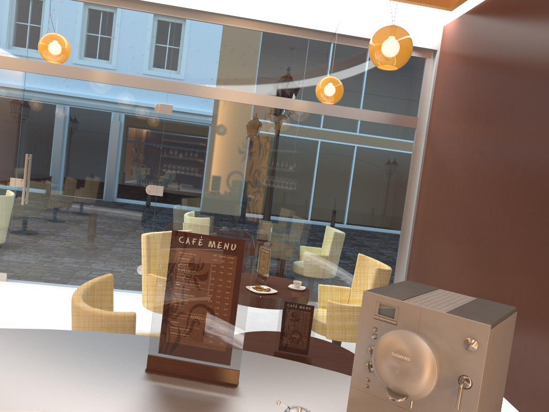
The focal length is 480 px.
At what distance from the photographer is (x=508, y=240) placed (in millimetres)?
4123

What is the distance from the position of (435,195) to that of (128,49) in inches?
160

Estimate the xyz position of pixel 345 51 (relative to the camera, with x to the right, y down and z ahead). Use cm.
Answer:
(89, -195, 598)

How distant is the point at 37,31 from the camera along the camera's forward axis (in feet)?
18.2

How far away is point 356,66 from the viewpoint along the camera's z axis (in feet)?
19.7

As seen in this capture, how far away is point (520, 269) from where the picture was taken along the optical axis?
389cm

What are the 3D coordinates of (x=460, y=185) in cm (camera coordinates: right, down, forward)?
(200, -22, 513)

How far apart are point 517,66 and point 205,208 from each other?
3.71 meters

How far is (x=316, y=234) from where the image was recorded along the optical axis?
6.13 meters

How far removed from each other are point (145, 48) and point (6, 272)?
125 inches

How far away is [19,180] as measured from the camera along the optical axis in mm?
5643

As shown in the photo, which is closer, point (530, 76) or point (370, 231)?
point (530, 76)

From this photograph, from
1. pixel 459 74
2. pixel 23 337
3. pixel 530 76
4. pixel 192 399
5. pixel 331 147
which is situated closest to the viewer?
pixel 192 399

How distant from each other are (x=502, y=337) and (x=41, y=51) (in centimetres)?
484

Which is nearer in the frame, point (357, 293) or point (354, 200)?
point (357, 293)

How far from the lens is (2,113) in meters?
5.57

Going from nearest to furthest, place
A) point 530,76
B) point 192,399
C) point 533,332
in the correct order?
point 192,399 → point 533,332 → point 530,76

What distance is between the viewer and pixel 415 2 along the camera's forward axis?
5.51m

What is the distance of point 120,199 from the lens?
5.80 metres

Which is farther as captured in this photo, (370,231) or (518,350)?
(370,231)

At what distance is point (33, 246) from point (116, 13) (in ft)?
9.69

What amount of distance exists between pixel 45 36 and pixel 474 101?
4.38 m

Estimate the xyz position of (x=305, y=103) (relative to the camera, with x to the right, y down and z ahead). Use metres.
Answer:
(0.39, -1.29, 5.96)
